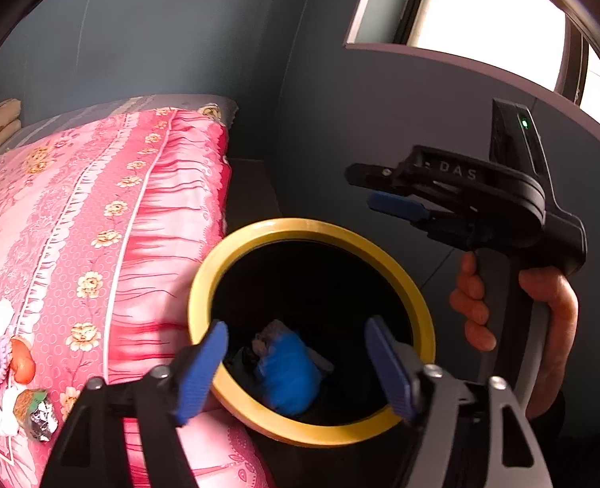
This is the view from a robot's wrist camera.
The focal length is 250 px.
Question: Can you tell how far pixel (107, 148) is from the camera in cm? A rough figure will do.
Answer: Depth: 51 cm.

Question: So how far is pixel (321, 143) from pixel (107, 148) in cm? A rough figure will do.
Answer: 72 cm

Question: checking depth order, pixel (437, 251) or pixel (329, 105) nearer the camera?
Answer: Pixel (437, 251), I think.

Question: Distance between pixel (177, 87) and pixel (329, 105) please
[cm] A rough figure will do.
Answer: Straight line: 111 cm.

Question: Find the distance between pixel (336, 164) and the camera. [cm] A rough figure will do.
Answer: It's roughly 74 cm from the lens.

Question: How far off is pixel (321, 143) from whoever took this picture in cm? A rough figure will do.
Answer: Somewhere near 84 cm.

